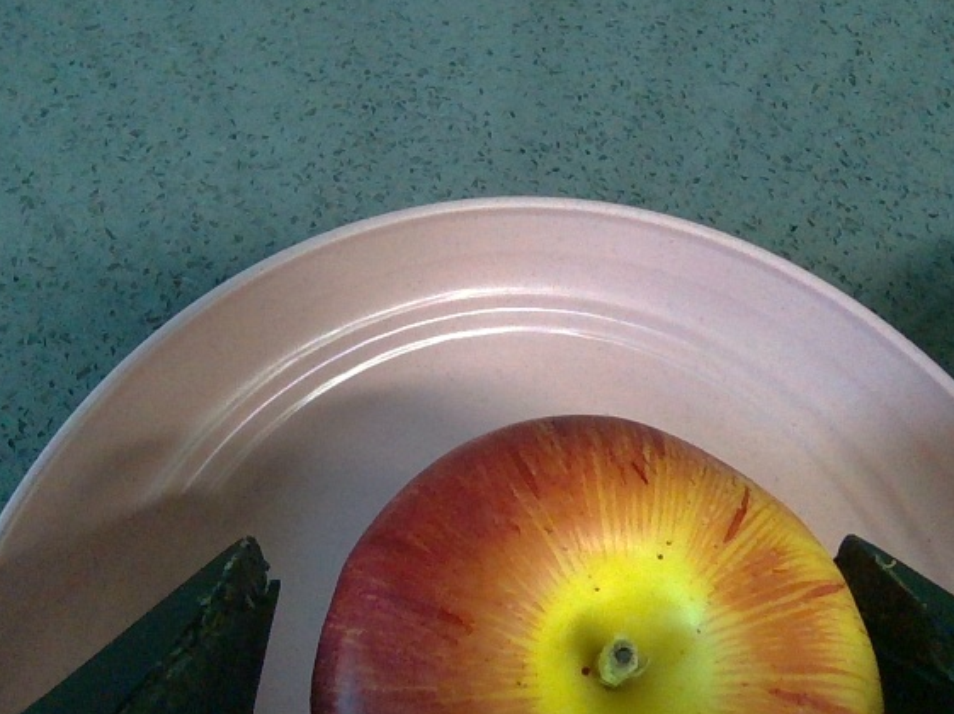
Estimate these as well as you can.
the apple depth estimate: 73mm
forward reach from the jaw tips to the plate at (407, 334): 59mm
the plate side relative to gripper (left/right): Left
